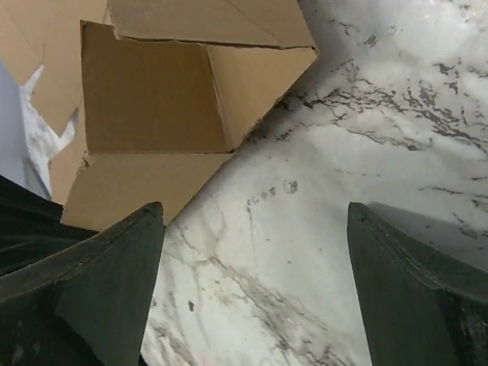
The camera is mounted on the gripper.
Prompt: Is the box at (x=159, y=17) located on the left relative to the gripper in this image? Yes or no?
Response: Yes.

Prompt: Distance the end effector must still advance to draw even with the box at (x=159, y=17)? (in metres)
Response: Roughly 0.019m.

